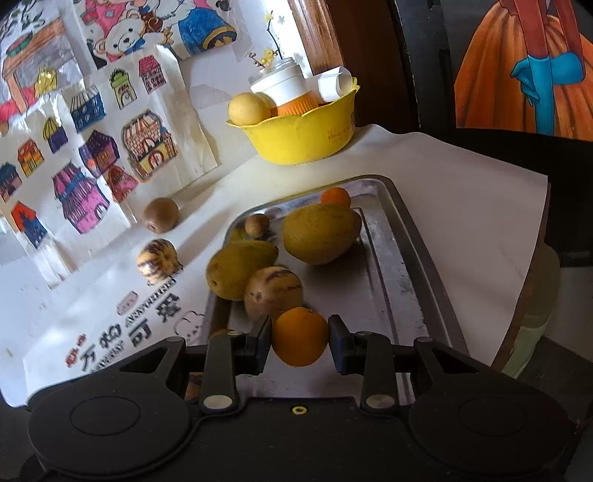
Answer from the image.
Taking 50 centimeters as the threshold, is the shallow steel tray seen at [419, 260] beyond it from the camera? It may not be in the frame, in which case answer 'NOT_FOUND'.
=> no
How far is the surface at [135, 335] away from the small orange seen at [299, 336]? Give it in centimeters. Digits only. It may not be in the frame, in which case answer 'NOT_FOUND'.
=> 24.1
